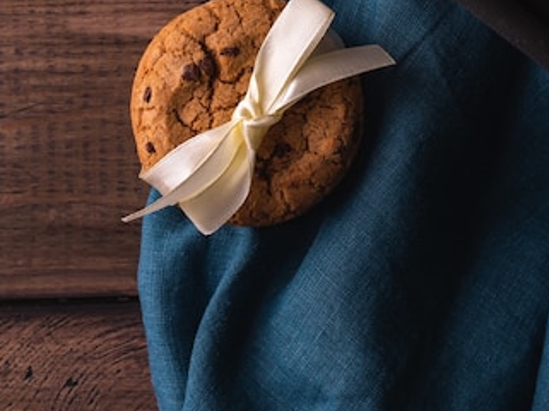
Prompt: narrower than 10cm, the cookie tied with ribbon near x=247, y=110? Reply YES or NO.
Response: YES

